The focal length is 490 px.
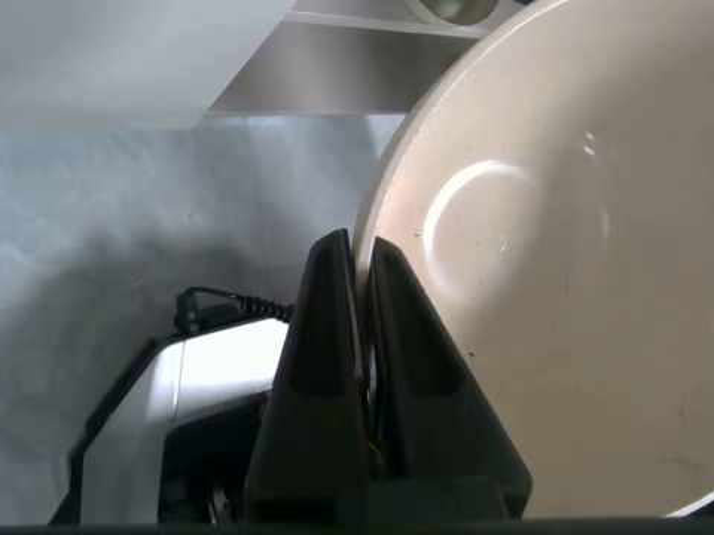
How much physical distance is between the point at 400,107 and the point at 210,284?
1.489 ft

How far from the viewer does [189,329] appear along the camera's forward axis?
56.7 cm

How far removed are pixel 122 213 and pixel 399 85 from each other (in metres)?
0.510

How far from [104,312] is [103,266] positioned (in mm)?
70

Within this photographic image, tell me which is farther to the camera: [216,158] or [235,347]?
[216,158]

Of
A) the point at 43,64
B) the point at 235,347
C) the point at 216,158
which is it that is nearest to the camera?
the point at 43,64

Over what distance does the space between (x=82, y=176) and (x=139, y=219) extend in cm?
10.1

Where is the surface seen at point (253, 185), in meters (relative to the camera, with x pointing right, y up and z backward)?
(-0.184, 0.146, -0.844)

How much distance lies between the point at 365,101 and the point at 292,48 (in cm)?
15.2

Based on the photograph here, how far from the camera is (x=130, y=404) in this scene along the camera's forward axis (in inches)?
20.39

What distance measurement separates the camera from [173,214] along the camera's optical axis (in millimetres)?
765

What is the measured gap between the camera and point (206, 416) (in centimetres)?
55.7

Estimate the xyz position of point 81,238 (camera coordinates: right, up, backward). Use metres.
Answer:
(-0.412, 0.044, -0.688)

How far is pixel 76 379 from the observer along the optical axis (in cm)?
68.3

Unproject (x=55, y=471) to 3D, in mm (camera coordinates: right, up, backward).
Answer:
(-442, -301, -667)

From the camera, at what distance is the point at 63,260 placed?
0.674 metres

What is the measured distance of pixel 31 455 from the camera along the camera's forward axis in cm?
65.2

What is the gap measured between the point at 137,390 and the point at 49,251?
0.965ft

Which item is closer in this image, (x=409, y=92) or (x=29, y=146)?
(x=29, y=146)

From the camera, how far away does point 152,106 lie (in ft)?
1.798

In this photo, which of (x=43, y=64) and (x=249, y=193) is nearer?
(x=43, y=64)

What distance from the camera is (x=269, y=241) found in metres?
0.859

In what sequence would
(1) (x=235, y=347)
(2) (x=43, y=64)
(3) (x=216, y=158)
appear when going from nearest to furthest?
(2) (x=43, y=64)
(1) (x=235, y=347)
(3) (x=216, y=158)
